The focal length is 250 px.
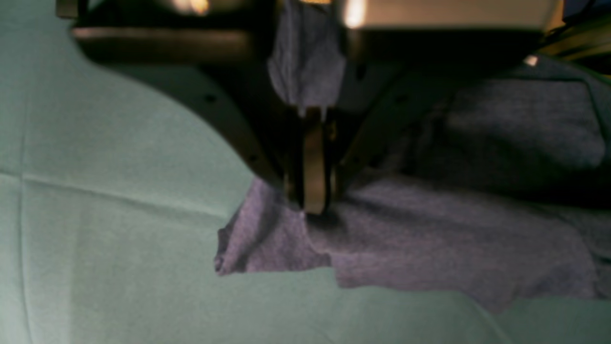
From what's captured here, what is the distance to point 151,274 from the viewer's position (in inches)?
9.29

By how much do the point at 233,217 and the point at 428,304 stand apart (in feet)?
0.622

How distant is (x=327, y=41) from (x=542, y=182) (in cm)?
20.8

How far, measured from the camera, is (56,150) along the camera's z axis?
0.745 ft

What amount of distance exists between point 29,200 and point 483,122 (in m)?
0.403

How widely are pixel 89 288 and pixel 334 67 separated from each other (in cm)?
29.7

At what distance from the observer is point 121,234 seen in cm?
23.3

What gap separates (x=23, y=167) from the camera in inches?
9.04

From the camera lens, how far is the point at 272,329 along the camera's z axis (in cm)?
23.7

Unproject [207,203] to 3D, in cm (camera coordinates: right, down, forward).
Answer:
(-8.8, 2.8, 22.7)

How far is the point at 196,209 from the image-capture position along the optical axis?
0.228 m

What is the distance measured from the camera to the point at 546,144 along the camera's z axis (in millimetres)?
208

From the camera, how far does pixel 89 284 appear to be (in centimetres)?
23.9

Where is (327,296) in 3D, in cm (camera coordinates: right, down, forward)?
(2.0, 11.2, 23.2)

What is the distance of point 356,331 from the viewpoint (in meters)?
0.234

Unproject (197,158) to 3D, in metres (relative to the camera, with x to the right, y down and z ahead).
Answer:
(-0.095, -0.012, 0.223)

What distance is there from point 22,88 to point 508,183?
0.428m

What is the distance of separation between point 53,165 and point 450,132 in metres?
0.344
